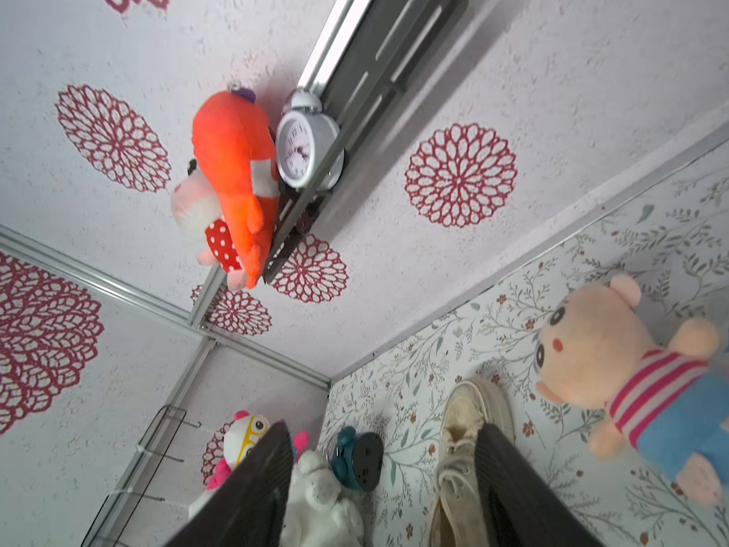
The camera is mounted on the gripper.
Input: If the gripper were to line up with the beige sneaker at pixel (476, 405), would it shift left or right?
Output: right
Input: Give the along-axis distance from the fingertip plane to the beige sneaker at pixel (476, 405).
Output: 0.222 meters or so.
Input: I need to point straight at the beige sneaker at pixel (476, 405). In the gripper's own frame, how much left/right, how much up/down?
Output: Shift 0.120 meters right and 0.242 meters down.
